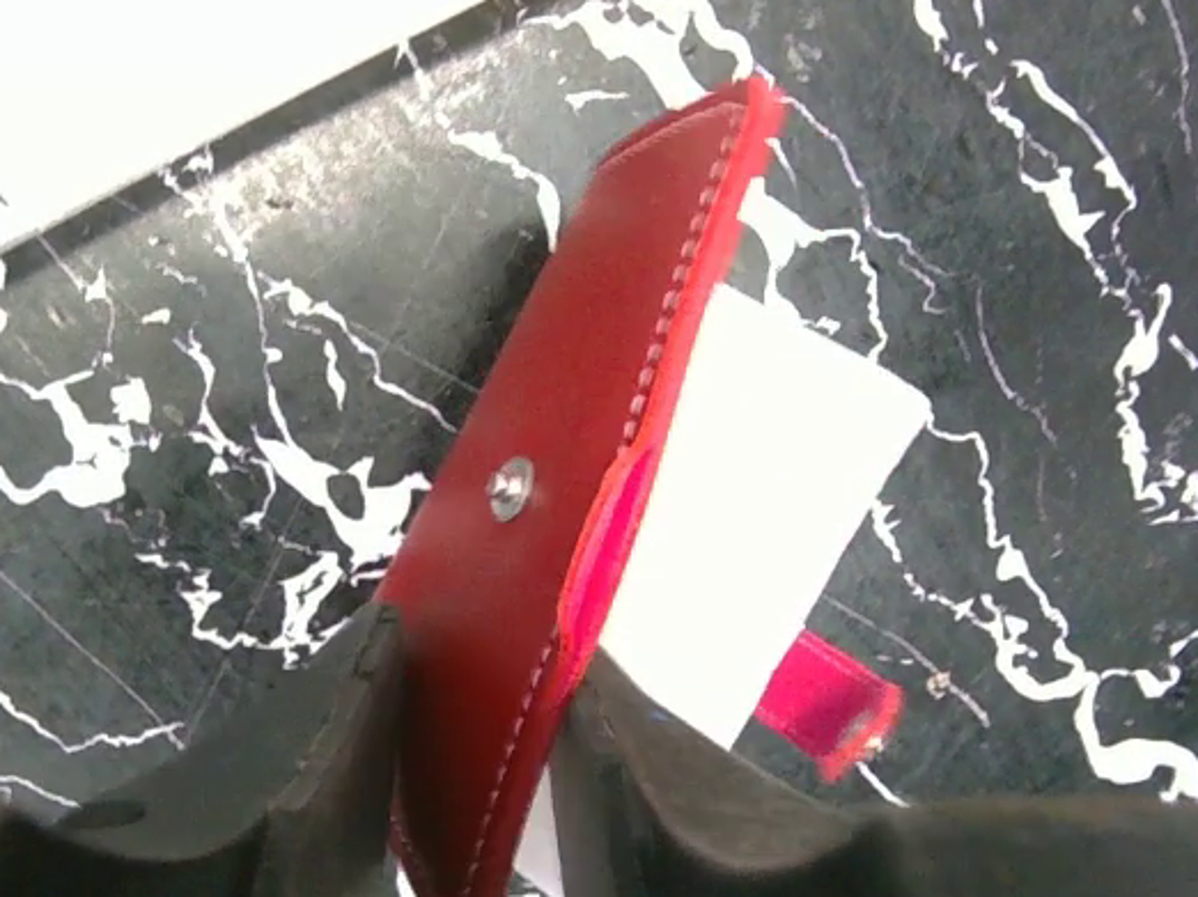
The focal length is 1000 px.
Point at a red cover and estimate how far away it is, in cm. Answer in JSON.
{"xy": [499, 586], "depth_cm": 12.2}
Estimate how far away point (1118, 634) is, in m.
0.24
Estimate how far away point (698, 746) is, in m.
0.09
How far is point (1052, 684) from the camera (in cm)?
23.8
